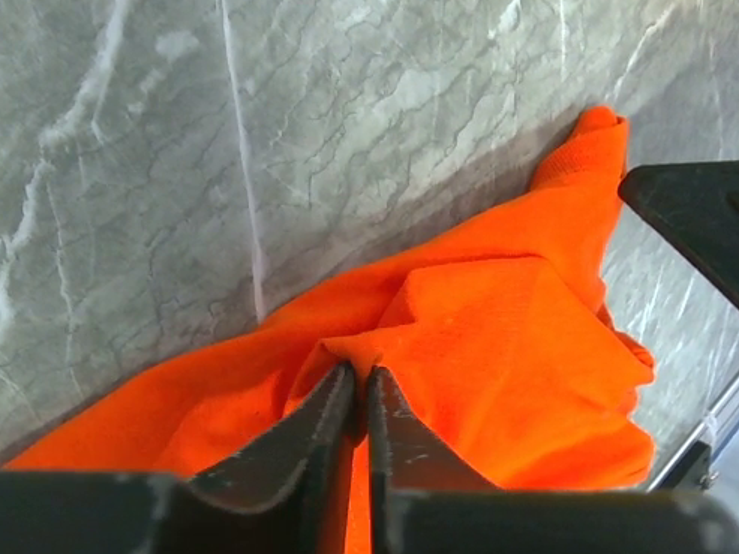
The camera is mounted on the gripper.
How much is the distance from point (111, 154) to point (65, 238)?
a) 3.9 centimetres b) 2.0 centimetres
b

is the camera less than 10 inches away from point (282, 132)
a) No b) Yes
b

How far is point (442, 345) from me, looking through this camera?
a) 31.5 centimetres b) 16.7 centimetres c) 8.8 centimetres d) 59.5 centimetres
b

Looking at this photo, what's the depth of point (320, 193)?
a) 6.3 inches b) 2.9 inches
a

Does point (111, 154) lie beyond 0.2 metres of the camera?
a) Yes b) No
b

